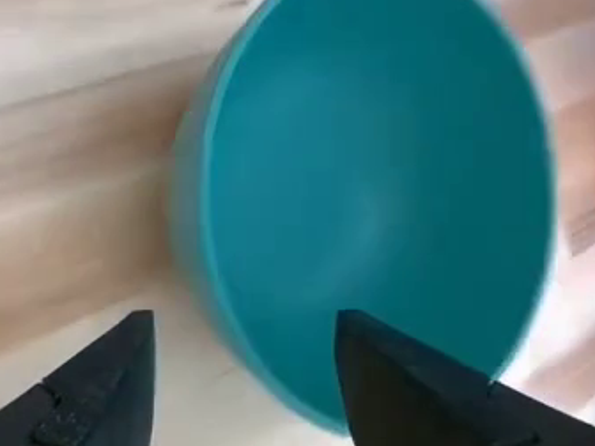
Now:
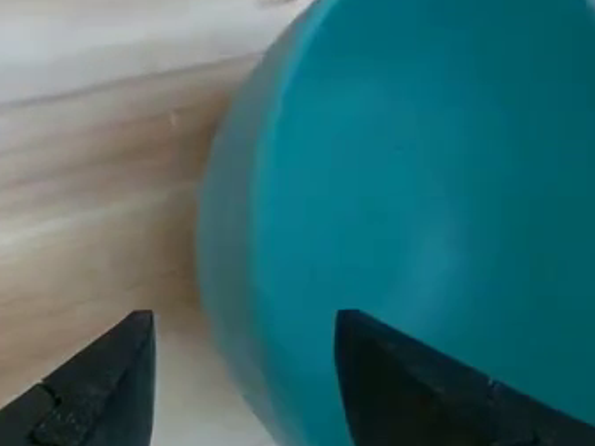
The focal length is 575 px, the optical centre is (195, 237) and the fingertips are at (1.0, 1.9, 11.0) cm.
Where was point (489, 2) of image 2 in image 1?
[395, 9]
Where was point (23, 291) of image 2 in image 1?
[35, 253]
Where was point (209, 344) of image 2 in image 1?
[183, 292]
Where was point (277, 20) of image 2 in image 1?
[230, 23]
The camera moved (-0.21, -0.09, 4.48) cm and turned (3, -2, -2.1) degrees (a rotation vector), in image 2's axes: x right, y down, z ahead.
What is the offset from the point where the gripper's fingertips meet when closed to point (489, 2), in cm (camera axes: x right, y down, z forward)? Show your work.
Match in image 1: (395, 9)
Lens distortion: small
With the camera's turn undone = (395, 9) rotated by (-3, 2, 2.1) degrees = (421, 48)
Parallax in x = 421 - 489 = -68 px
Pixels from centre = 421 - 195 = 226 px
Depth = (focal length * move right - pixels from centre * move ahead) / parallax = (575 * (-0.21) - 226 * 4.48) / (-68) = (-120.75 - 1012.48) / (-68) = -1133.23 / (-68) = 16.7 cm
Right of the camera ≈ 8.7 cm
Down from the camera ≈ -6.9 cm
From the fingertips = (right, down, depth) - fingertips = (8.7, -6.9, 16.7) - (1.0, 1.9, 11.0) = (7.7, -8.8, 5.7) cm
Would closing now pinch that exact spot? no
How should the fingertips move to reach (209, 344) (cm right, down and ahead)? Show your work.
Match in image 1: (183, 292)
Lens distortion: small
With the camera's turn undone = (183, 292) rotated by (-3, 2, 2.1) degrees = (200, 322)
Parallax in y = 322 - 344 = -22 px
Pixels from centre = 322 - 237 = 85 px
Depth = (focal length * move down - pixels from centre * move ahead) / parallax = (575 * (-0.09) - 85 * 4.48) / (-22) = (-51.75 - 380.8) / (-22) = -432.55 / (-22) = 19.7 cm
Right of the camera = (x - centre x) * depth / focal length = (209 - 195) * 19.7 / 575 = 0.5 cm
Down from the camera = (y - centre y) * depth / focal length = (344 - 237) * 19.7 / 575 = 3.7 cm
From the fingertips = (right, down, depth) - fingertips = (0.5, 3.7, 19.7) - (1.0, 1.9, 11.0) = (-0.5, 1.8, 8.7) cm
Would closing now pinch that exact spot? no
